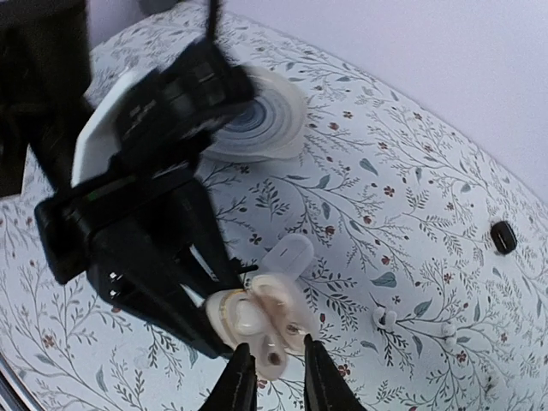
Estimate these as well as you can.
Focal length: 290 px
Query: does point (x=157, y=196) sit further than 300mm away from the lens
Result: no
Query: Point (x=205, y=330) and point (x=450, y=273): which is further from the camera?
Result: point (x=450, y=273)
Query: Judging from the image, how far is point (x=51, y=173) from point (x=232, y=277)? I need it in mm.
Result: 126mm
Query: Point (x=157, y=196) is how far from point (x=450, y=273)? I need it in mm.
Result: 361mm
Query: I need to know which of point (x=51, y=173) and point (x=300, y=360) is farther from the camera.
Result: point (x=300, y=360)
